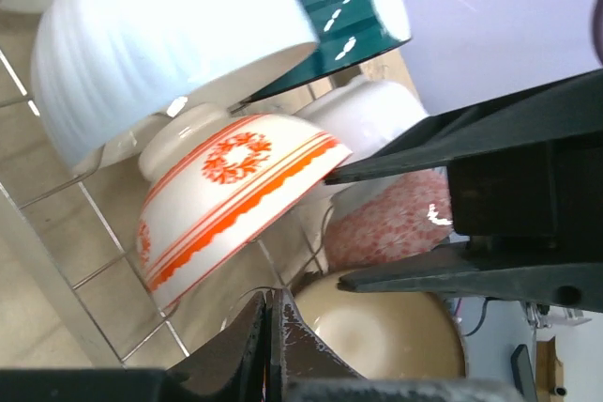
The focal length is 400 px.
Query: For alignment with the pink patterned bowl at 392,211, is a left correction of the hand required?
[1] Yes
[2] No
Result: [2]
Query: Question for the scene: gripper goes 5 centimeters ahead in its facing direction — is the pink patterned bowl at 392,211 still beyond it?
[1] No
[2] Yes
Result: [2]
